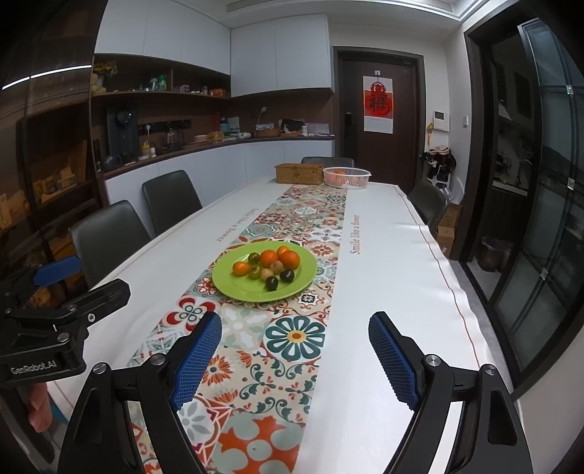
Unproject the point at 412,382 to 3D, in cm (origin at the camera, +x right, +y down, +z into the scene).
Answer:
(4.3, 4.9, 6.5)

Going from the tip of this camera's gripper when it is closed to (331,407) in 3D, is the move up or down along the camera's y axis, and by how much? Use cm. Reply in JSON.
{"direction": "down", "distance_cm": 15.4}

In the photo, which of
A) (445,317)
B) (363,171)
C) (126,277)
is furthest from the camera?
(363,171)

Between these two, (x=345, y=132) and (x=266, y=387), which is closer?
(x=266, y=387)

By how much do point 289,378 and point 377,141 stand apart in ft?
8.270

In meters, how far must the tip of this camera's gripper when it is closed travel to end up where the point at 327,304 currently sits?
0.271

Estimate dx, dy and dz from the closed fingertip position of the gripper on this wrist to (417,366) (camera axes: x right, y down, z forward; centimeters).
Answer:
(4.6, 0.8, -6.0)

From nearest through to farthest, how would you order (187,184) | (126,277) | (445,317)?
(445,317), (126,277), (187,184)

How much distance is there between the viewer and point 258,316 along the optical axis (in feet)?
1.206

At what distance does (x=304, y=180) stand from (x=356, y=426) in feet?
3.724

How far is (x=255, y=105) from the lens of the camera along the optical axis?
2076 mm

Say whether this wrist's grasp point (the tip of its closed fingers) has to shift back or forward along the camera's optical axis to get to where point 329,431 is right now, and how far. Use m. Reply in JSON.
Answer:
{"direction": "forward", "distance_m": 0.066}

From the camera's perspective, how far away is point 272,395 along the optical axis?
24.0cm

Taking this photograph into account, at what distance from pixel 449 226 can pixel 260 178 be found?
172.4cm

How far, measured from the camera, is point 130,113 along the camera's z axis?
3.368 feet

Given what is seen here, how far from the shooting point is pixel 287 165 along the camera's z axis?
3.856ft

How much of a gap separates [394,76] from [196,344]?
2789mm

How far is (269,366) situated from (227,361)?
0.206 ft

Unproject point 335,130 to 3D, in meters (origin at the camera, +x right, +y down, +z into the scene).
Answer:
(0.414, -1.234, 2.047)

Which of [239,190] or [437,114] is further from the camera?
[437,114]

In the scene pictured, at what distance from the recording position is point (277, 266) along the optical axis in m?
0.454

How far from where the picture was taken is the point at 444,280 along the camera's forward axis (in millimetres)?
425

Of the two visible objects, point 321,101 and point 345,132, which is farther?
point 345,132

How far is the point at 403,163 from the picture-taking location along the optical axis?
2.191m

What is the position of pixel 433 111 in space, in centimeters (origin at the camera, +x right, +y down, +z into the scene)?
(142.1, -144.5, 165.9)

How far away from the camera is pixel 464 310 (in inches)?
13.22

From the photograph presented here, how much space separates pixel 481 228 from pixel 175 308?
224.8cm
